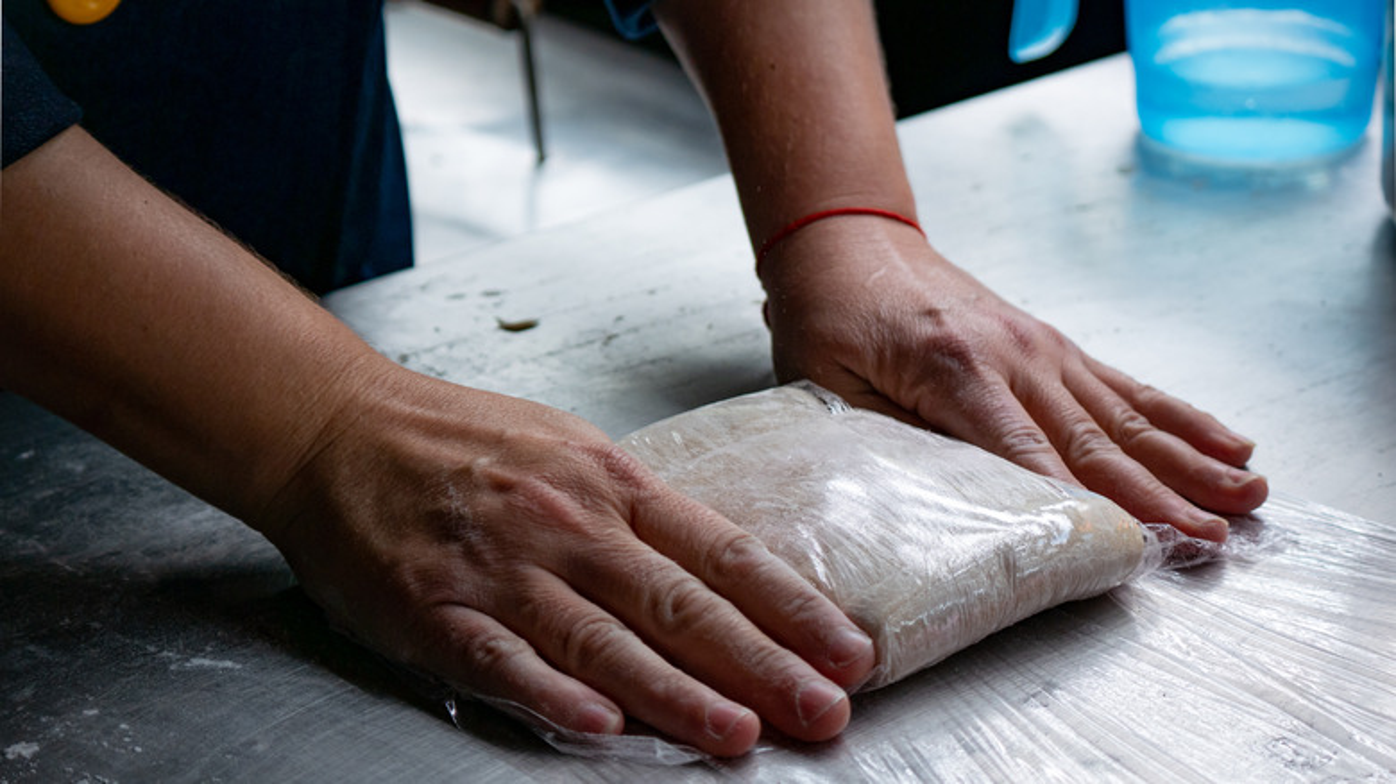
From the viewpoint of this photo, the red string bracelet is 70.0 cm away.
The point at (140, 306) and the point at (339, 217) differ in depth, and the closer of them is the point at (140, 306).
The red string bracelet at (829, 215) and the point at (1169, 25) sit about 24.3 cm from each other.
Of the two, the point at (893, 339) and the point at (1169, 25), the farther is the point at (1169, 25).
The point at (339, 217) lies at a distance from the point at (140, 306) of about 26.4 cm.
